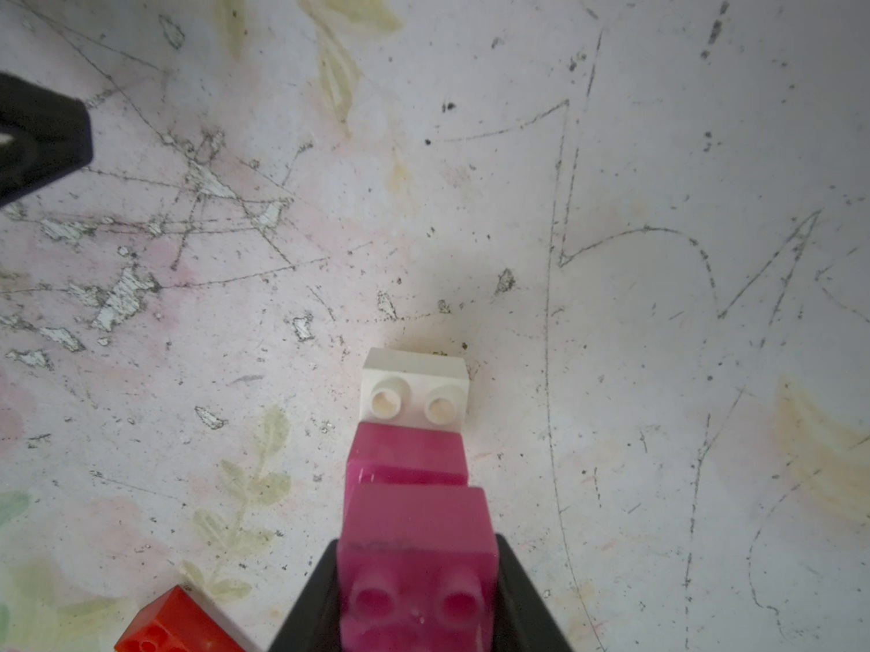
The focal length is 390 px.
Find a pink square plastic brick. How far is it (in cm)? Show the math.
Position in the image: (417, 544)
Endpoints: (340, 584), (494, 589)
Span in the image = sqrt((494 - 340)**2 + (589 - 584)**2) = 154 px
Physical span ~ 3.1 cm
Depth = focal length * physical span / span in the image = 390 * 3.1 / 154 = 7.9 cm
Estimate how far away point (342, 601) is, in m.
0.078
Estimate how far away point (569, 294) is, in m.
0.163
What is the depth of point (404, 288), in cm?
16.4
